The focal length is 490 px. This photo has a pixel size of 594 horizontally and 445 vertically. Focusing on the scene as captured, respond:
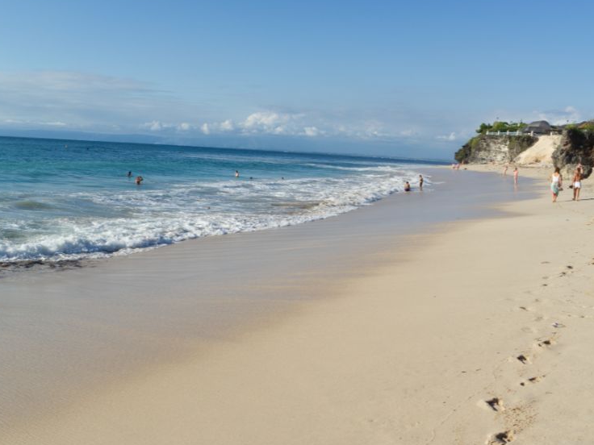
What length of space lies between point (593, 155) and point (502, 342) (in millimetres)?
56960

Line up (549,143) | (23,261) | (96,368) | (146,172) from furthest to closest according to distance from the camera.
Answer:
(549,143) > (146,172) > (23,261) > (96,368)

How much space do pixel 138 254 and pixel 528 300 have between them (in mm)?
7889

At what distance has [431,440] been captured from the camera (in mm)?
3587

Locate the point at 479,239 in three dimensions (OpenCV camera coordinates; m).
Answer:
(4.55, 0.41, 12.59)

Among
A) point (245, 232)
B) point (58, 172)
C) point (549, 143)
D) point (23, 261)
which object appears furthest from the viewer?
point (549, 143)

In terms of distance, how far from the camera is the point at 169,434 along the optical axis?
3.80 m

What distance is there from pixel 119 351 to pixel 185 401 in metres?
1.52

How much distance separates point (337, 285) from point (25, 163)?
42654 mm

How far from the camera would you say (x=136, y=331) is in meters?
6.09

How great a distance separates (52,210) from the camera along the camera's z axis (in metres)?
16.7

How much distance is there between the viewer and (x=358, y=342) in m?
5.58

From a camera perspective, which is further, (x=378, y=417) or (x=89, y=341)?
(x=89, y=341)

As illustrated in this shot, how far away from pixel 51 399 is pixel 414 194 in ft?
90.0

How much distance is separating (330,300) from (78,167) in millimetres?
39731

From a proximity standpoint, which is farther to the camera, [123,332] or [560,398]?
[123,332]

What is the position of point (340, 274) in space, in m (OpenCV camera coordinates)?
(0.77, 0.93, 9.11)

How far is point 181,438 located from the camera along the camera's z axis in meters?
3.73

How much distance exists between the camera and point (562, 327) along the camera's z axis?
18.4 ft

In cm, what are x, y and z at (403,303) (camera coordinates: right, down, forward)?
(147, 111, 704)

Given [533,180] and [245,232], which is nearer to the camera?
[245,232]

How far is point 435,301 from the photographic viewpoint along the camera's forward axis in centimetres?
700

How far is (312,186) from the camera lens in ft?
112
